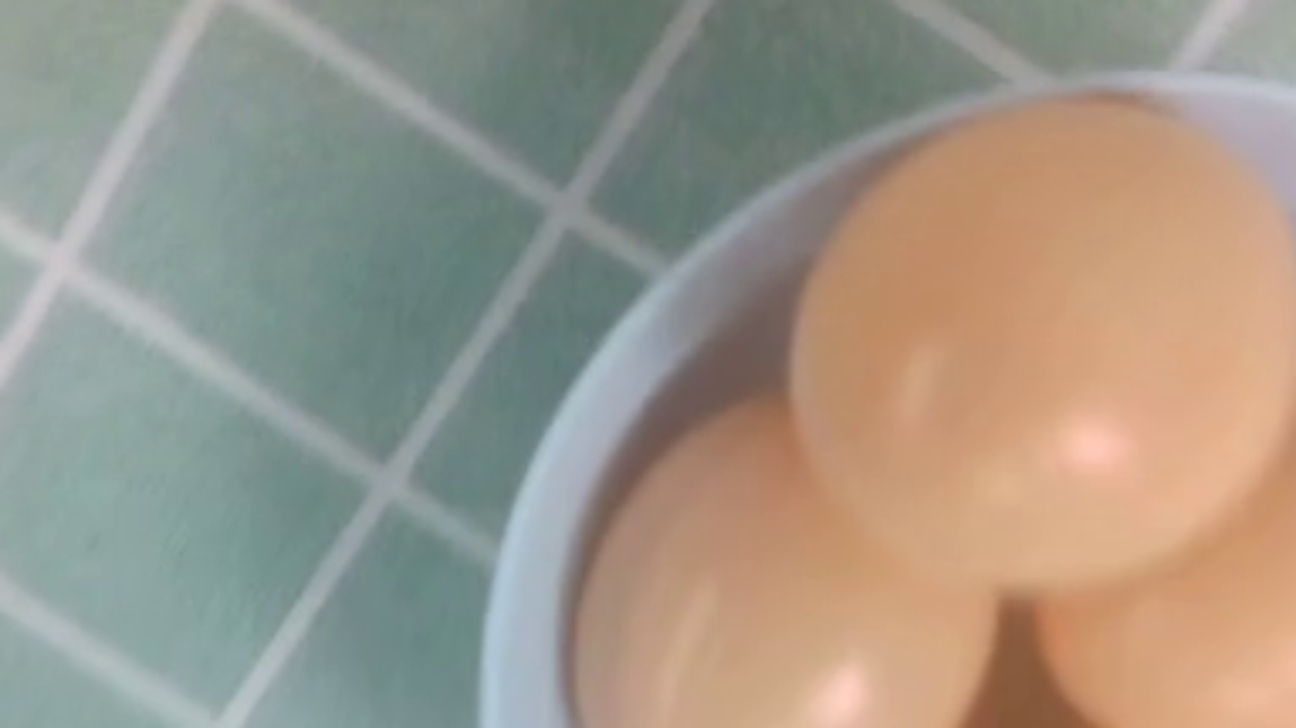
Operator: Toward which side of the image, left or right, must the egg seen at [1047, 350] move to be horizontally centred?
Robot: Left
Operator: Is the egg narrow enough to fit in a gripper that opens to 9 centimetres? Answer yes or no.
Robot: Yes
